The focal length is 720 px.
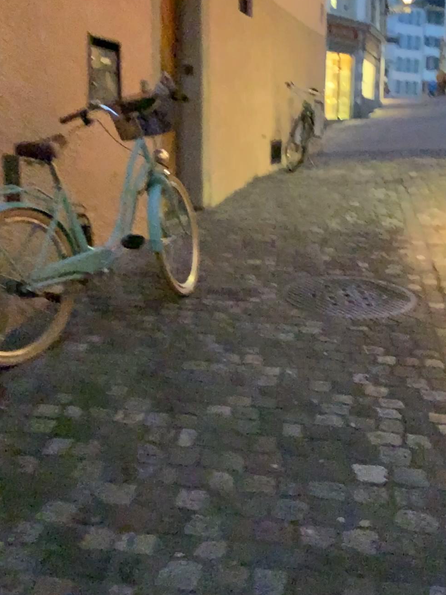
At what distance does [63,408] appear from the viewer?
2.53 metres

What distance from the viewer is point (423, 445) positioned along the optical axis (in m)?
2.32

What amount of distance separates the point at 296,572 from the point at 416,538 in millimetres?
345

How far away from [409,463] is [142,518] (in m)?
0.83

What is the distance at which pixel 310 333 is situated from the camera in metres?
3.20

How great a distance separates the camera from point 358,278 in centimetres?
391

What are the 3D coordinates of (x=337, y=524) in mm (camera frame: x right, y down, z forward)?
(303, 600, 1946)

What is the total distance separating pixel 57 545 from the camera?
6.12ft

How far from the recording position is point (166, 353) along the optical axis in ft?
9.70

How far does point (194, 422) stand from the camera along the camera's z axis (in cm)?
244

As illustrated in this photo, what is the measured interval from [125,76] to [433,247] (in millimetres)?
2222

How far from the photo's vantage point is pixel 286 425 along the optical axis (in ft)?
7.98

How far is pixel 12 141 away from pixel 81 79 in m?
0.85

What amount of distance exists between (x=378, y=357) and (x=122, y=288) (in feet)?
4.53

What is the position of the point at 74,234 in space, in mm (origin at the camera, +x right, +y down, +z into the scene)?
(-651, -278, 3142)

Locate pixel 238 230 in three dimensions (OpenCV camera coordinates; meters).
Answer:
(0.10, -0.45, 4.86)

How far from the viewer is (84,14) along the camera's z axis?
12.8 ft

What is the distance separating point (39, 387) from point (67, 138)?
1.63 m
